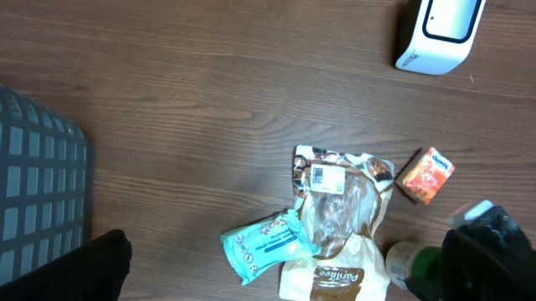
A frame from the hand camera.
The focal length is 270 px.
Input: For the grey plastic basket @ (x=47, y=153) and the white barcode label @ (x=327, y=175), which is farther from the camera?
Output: The white barcode label.
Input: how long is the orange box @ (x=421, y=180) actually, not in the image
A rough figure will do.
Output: Approximately 0.08 m.
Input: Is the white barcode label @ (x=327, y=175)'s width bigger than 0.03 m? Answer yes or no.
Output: Yes.
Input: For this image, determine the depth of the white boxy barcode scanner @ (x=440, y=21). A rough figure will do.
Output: Approximately 0.38 m.
